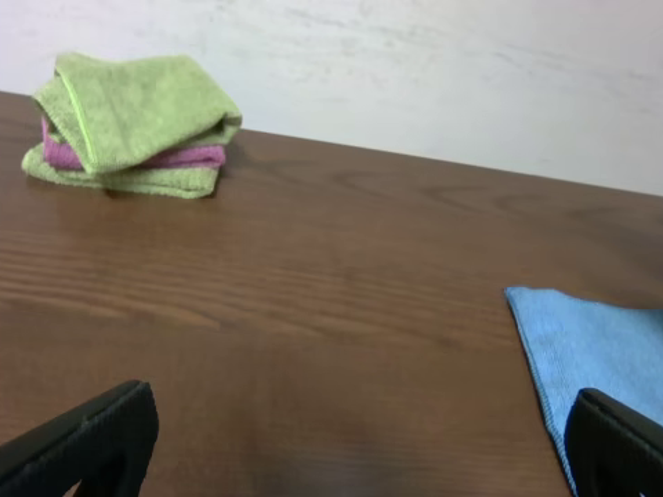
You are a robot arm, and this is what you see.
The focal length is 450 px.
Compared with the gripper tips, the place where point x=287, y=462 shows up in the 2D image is lower.
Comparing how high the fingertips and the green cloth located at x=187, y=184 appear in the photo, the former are lower.
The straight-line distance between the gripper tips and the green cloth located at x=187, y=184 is 38.7 cm.
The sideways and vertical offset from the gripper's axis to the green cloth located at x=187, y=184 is 16.6 cm left and 6.2 cm down.
